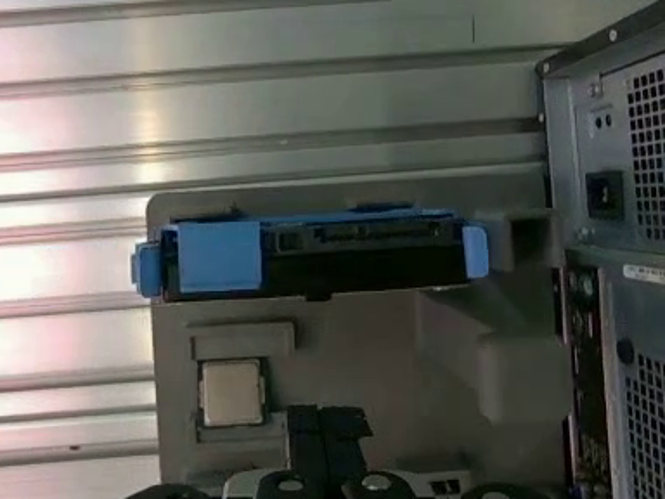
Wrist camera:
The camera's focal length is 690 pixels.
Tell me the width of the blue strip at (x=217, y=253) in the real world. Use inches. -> 1.0 in
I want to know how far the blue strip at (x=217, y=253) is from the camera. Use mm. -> 218 mm
